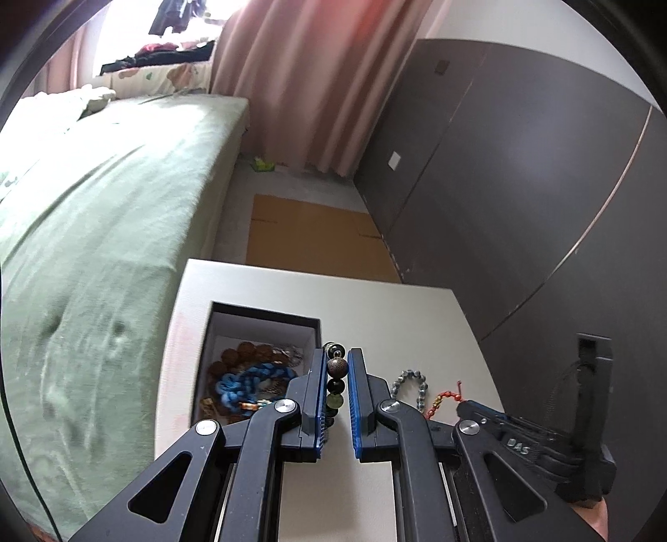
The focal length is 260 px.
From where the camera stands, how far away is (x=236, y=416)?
18.5 centimetres

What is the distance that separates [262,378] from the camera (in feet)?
0.693

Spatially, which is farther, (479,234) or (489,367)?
(479,234)

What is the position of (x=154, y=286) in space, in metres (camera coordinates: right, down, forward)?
(-0.222, -0.004, 0.257)

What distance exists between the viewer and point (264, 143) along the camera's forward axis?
1.330 metres

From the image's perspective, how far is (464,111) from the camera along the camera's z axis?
2.474 ft

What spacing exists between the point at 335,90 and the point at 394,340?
143.8cm

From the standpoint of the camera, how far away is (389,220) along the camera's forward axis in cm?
126.4

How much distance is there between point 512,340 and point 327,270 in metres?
0.726

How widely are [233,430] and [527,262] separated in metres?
0.773

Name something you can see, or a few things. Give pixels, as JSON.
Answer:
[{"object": "window", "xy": [138, 37]}]

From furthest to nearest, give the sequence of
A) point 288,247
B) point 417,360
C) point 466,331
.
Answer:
point 288,247 > point 466,331 > point 417,360

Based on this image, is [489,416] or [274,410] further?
[489,416]

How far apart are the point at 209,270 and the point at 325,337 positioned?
0.169 meters

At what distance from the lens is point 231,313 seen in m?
0.220

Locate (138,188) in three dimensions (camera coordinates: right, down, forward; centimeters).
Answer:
(-38.1, -19.6, 35.8)

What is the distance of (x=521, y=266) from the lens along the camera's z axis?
0.592 metres

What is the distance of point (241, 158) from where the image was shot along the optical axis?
1405 mm
